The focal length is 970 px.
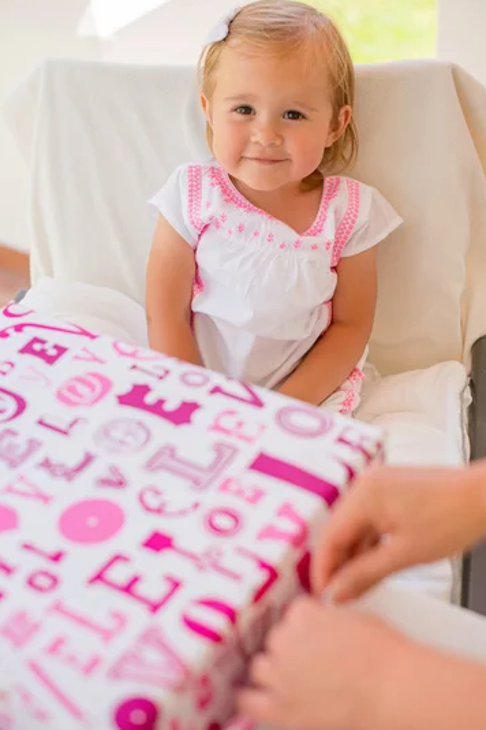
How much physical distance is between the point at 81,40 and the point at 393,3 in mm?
664

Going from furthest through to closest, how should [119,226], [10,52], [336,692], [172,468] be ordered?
[10,52] > [119,226] > [172,468] > [336,692]

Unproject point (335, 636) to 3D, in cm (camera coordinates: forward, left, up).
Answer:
(56, -5, -16)

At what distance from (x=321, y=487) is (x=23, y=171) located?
1.50 meters

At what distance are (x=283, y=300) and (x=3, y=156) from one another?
103 centimetres

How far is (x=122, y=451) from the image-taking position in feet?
2.20

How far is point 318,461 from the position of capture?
0.66 metres

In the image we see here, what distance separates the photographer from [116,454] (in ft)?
2.19

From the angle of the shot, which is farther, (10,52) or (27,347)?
(10,52)

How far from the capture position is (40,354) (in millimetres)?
758

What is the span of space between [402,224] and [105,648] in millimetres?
825

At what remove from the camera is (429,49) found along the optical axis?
199cm

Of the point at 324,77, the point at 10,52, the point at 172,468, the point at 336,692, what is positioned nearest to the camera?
the point at 336,692

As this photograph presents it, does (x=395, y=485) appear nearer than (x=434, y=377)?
Yes

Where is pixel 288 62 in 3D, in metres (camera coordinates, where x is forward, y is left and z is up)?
(1.10, -0.05, 0.34)

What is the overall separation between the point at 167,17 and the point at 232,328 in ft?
3.56

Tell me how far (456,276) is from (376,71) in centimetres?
28

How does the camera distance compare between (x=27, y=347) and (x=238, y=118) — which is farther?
(x=238, y=118)

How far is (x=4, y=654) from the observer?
0.56 m

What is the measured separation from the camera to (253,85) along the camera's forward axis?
3.63ft

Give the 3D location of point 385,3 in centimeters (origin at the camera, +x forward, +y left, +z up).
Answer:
(208, -30, 77)

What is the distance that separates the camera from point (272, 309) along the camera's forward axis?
119 cm

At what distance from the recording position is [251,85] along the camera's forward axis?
1108 mm
